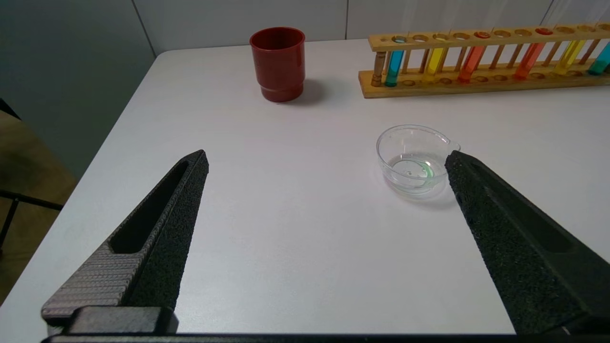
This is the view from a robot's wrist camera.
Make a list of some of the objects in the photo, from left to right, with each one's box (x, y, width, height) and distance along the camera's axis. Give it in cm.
1. red cup: [250, 27, 55, 75]; 42.6 cm
2. wooden test tube rack: [359, 23, 251, 75]; 48.9 cm
3. clear glass bowl: [376, 125, 84, 72]; 38.9 cm
4. colored test tube: [385, 50, 19, 37]; 44.6 cm
5. colored test tube: [422, 0, 40, 83]; 47.1 cm
6. colored test tube: [458, 0, 50, 83]; 45.0 cm
7. colored test tube: [514, 0, 56, 80]; 46.1 cm
8. colored test tube: [553, 0, 57, 75]; 45.2 cm

